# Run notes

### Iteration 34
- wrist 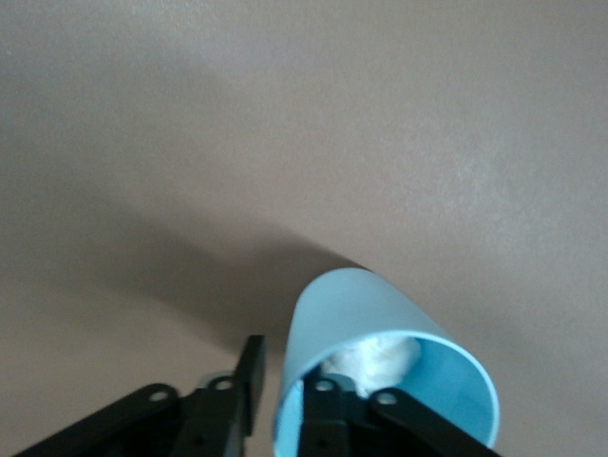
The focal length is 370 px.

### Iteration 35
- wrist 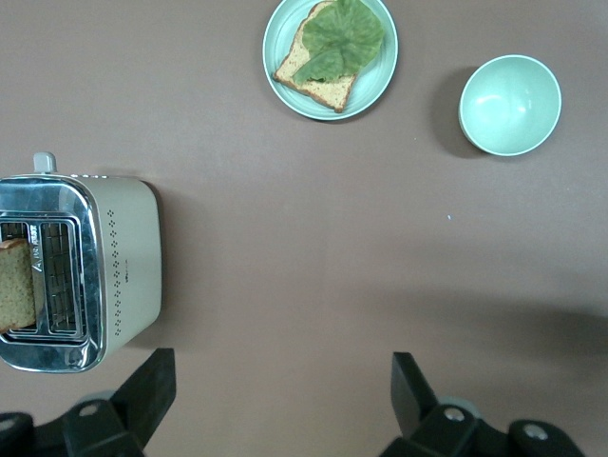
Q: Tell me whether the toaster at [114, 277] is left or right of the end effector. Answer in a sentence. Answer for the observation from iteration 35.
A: To line up with the toaster at [114, 277], the gripper must shift left.
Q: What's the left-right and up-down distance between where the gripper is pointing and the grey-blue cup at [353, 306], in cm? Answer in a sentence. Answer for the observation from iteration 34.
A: The horizontal and vertical correction to target the grey-blue cup at [353, 306] is 2.8 centimetres right and 3.5 centimetres up.
